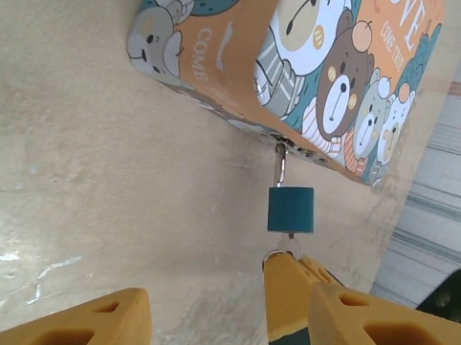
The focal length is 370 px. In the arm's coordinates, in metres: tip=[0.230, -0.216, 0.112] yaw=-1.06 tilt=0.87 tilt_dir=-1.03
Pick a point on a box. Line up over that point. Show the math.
Box: pixel (303, 25)
Spot straight below the gripper: (40, 183)
Error right in the image ≈ 0.066 m
Error up in the image ≈ 0.061 m
Image right, in the arm's axes = (cos(yaw), sin(yaw)) = (cos(-1.06), sin(-1.06)) = (0.489, -0.872)
Image up, in the arm's axes = (-sin(yaw), cos(yaw)) = (0.872, 0.489)
Move = error right × image right + error up × image up = 0.066 × (0.489, -0.872) + 0.061 × (0.872, 0.489) = (0.085, -0.028) m
New position = tip + move = (0.230, -0.216) + (0.085, -0.028) = (0.315, -0.244) m
Distance to move = √(0.085² + (-0.028)²) = 0.089 m
Lined up before moving (within 0.02 m)? 0.089 ≥ 0.02, so no
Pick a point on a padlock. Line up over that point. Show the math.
Padlock: pixel (289, 209)
Spot straight below the gripper: (40, 183)
Error right in the image ≈ 0.097 m
Error up in the image ≈ -0.033 m
Image right, in the arm's axes = (cos(yaw), sin(yaw)) = (cos(-1.06), sin(-1.06)) = (0.489, -0.872)
Image up, in the arm's axes = (-sin(yaw), cos(yaw)) = (0.872, 0.489)
Move = error right × image right + error up × image up = 0.097 × (0.489, -0.872) + (-0.033) × (0.872, 0.489) = (0.019, -0.101) m
New position = tip + move = (0.230, -0.216) + (0.019, -0.101) = (0.249, -0.317) m
Distance to move = √(0.019² + (-0.101)²) = 0.103 m
Lined up before moving (within 0.02 m)? 0.103 ≥ 0.02, so no
